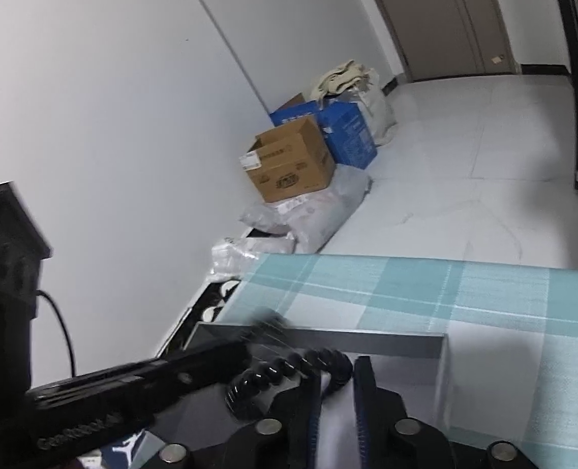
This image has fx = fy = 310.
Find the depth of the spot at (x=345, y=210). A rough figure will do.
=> about 42 inches
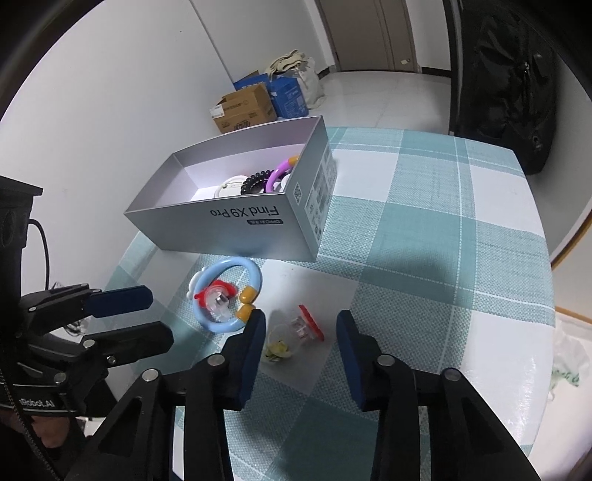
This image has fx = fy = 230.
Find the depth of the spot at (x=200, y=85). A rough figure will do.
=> about 33 inches
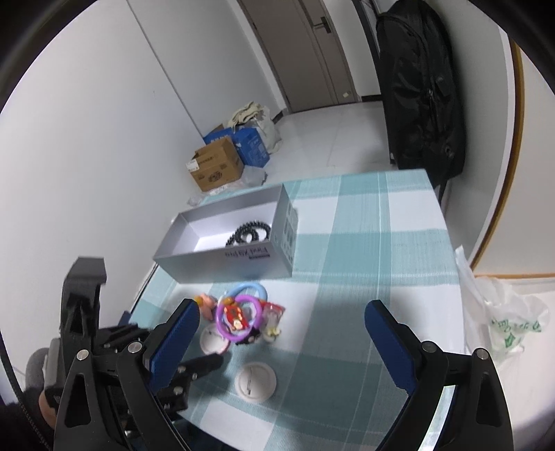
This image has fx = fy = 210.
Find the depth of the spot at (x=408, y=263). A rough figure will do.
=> about 7 inches
